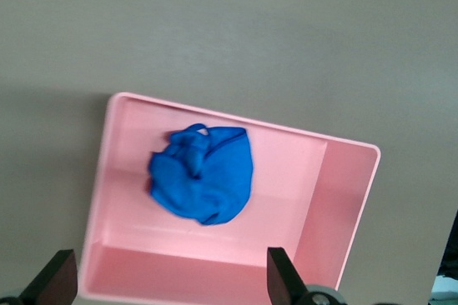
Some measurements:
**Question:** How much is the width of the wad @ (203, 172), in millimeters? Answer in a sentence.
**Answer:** The real-world width of the wad @ (203, 172) is close to 147 mm.

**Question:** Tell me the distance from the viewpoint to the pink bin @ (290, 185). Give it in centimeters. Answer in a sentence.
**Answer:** The pink bin @ (290, 185) lies at roughly 48.8 cm from the camera.

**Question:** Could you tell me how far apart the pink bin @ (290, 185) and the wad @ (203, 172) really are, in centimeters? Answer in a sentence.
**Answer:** The direct distance between the pink bin @ (290, 185) and the wad @ (203, 172) works out to 15.5 cm.

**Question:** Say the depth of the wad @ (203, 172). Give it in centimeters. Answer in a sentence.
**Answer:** The camera sees the wad @ (203, 172) at a depth of 41.7 cm.

